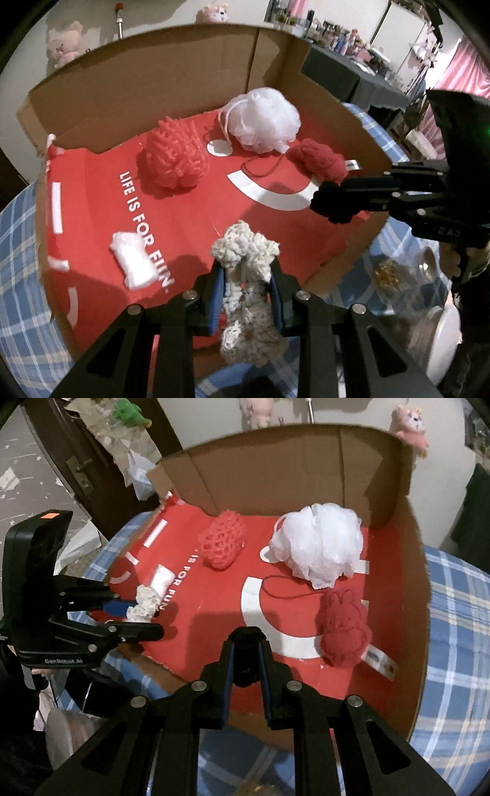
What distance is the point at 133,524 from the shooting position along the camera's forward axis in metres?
0.49

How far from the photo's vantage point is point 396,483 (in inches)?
5.72

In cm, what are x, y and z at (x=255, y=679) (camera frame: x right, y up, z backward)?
(0.7, -5.1, -11.6)

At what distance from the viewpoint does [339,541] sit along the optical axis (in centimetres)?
15.7

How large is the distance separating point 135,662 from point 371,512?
32.1 cm

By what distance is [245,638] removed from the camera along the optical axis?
0.412 ft

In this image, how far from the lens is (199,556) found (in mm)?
284

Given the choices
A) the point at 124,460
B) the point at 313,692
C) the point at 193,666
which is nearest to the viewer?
the point at 313,692

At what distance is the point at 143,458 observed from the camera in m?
0.78

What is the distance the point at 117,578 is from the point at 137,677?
14.9cm

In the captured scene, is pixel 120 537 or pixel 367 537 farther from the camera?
pixel 120 537

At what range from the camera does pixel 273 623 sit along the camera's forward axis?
19.1cm

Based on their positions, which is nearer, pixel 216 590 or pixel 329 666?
pixel 329 666

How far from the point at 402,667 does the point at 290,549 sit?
138 millimetres

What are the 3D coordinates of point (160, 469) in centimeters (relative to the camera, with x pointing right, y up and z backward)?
(-14.4, 21.8, -26.5)

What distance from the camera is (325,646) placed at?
5.76 inches

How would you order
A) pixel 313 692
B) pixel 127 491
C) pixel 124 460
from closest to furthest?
pixel 313 692 < pixel 124 460 < pixel 127 491

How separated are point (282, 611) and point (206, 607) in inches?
3.42

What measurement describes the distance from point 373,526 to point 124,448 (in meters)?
1.22

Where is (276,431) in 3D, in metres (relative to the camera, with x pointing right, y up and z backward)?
(0.036, 0.188, -0.164)

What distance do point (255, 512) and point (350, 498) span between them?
0.490 feet

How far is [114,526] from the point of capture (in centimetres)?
90.1

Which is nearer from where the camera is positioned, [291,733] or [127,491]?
[291,733]
